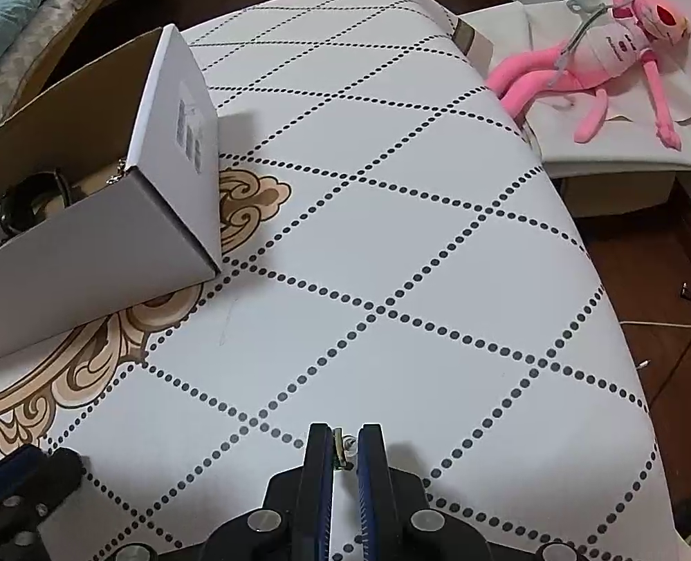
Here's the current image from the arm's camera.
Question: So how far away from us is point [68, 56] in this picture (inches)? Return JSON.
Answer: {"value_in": 57.7}

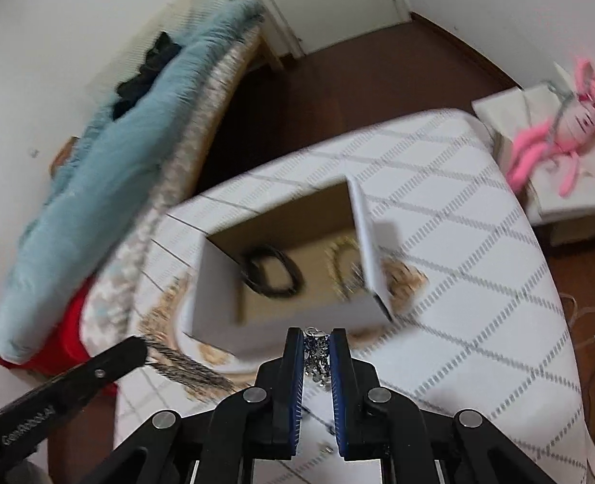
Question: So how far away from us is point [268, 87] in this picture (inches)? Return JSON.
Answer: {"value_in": 71.3}

